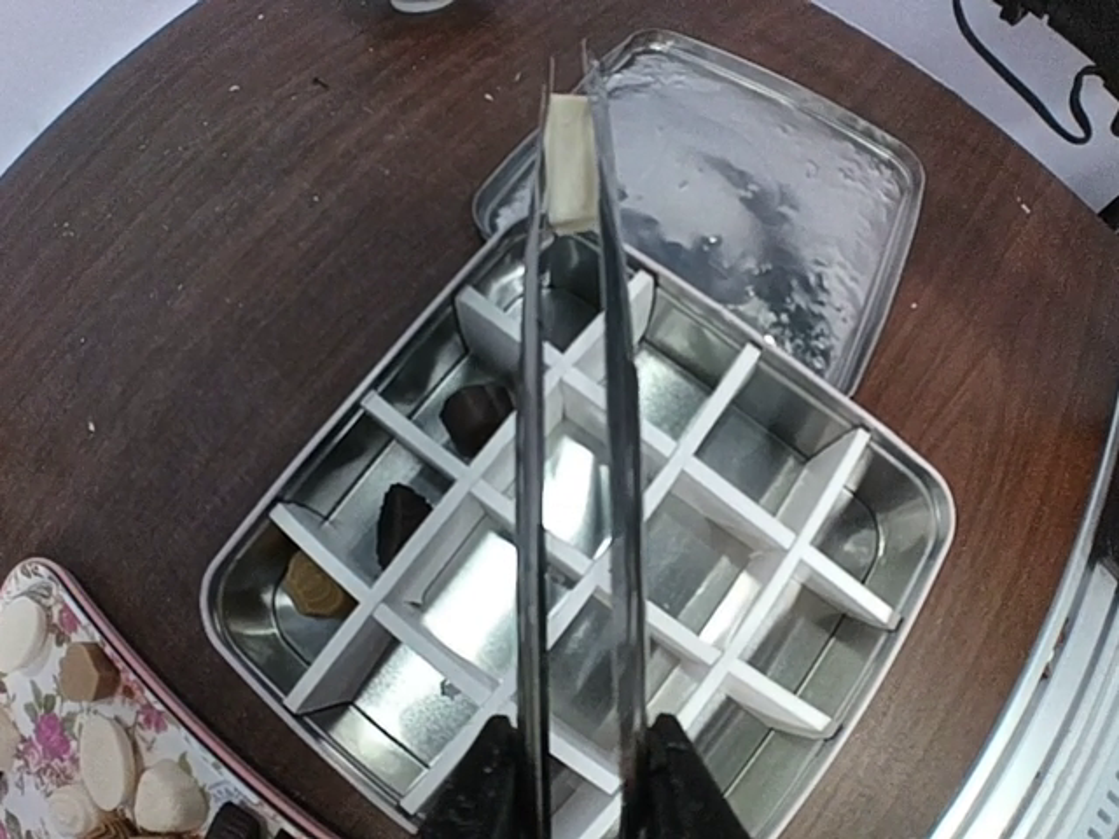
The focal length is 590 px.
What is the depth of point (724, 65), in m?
0.287
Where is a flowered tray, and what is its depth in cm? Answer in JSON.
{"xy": [165, 729], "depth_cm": 17.9}
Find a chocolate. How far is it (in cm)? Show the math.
Location: (476, 409)
Edges: (451, 437), (502, 386)
Apparent size = √((502 − 451)² + (437 − 386)²) = 72 px
Real size ≈ 2.5 cm
Depth = focal length × real size ÷ apparent size = 590 × 2.5 ÷ 72 = 20.5 cm
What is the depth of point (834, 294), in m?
0.244
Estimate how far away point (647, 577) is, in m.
0.207
